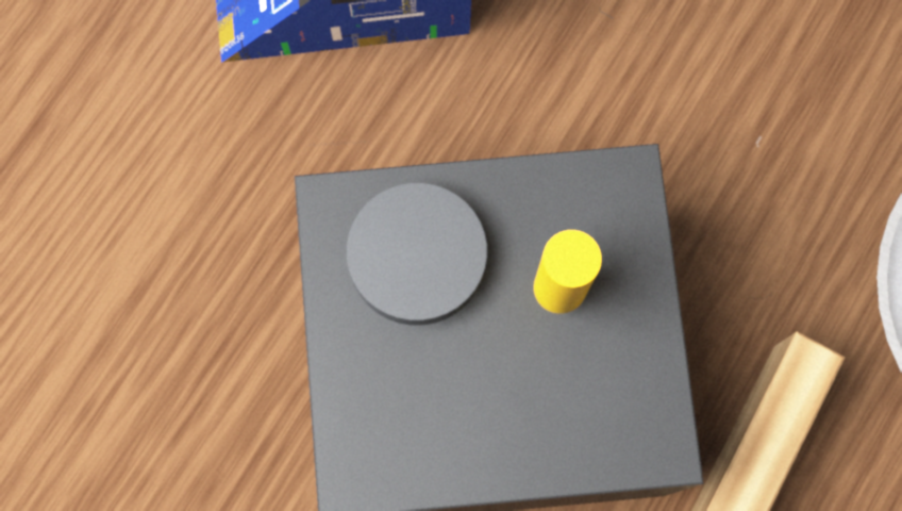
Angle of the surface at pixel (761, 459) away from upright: 90 deg
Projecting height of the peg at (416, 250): 0.3 inches
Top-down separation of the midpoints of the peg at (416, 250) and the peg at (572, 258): 1.6 inches
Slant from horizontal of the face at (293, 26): 90 deg
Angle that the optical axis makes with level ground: 77 deg
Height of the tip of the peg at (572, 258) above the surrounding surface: 1.5 inches
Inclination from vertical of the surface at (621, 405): 90 deg
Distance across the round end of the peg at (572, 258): 0.6 inches
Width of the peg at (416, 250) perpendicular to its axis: 1.5 inches
